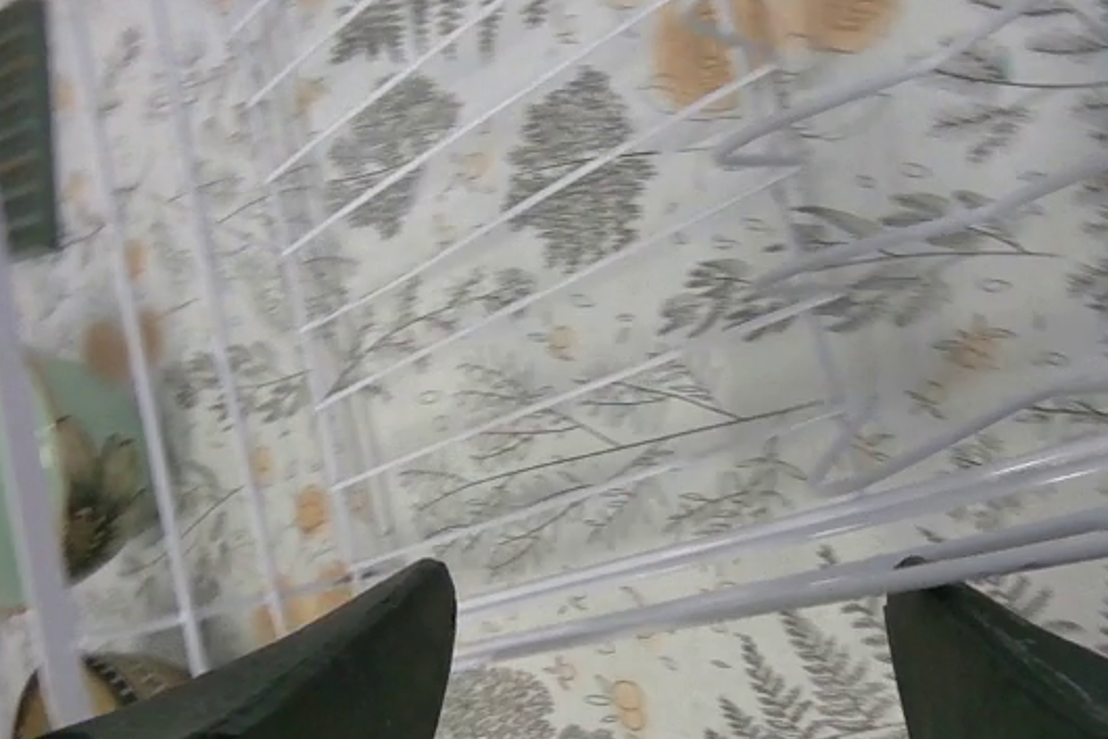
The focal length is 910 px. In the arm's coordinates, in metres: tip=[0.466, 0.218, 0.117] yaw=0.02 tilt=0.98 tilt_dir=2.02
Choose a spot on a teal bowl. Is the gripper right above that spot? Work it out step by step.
Teal bowl: at (84, 410)
Where the gripper would land: (892, 525)
Gap right in the picture: about -0.322 m
Gap up in the picture: about 0.038 m
Picture right, in the arm's axes = (cos(yaw), sin(yaw)) = (cos(0.02), sin(0.02)) = (1.000, 0.020)
Picture up, in the arm's axes = (-sin(yaw), cos(yaw)) = (-0.020, 1.000)
Move = gap right * picture right + gap up * picture up = -0.322 * (1.000, 0.020) + 0.038 * (-0.020, 1.000) = (-0.323, 0.032) m
New position = tip + move = (0.466, 0.218) + (-0.323, 0.032) = (0.143, 0.250) m
Distance to move = sqrt((-0.323)^2 + 0.032^2) = 0.325 m
Lined up (within 0.02 m)? 0.325 >= 0.02, so no
